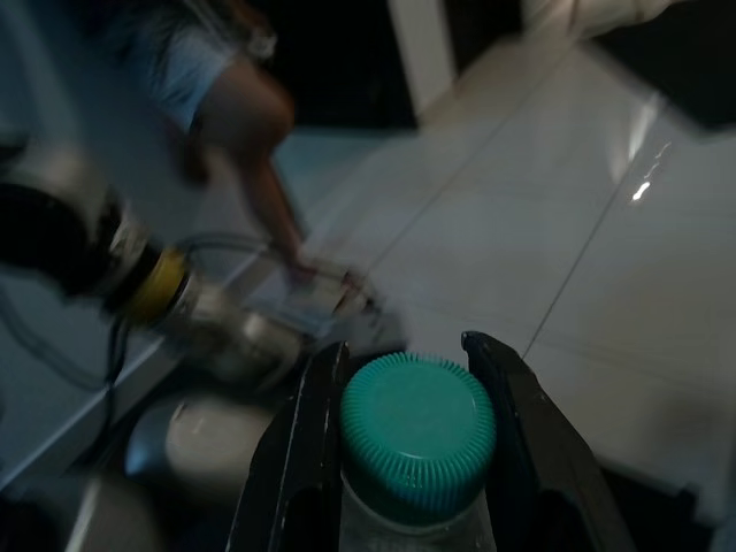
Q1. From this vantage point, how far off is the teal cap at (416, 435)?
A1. It's 3.0 in away.

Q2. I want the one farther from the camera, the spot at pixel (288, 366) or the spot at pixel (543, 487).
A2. The spot at pixel (288, 366), it's more distant.

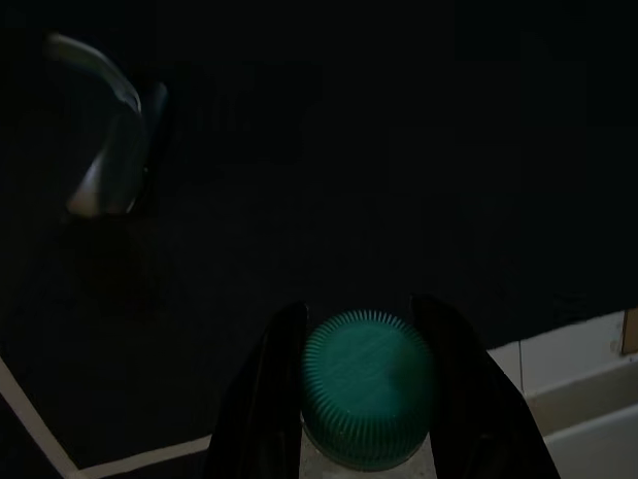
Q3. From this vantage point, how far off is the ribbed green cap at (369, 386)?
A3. It's 3.1 in away.

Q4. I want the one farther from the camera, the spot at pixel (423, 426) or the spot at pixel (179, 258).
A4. The spot at pixel (179, 258), it's more distant.

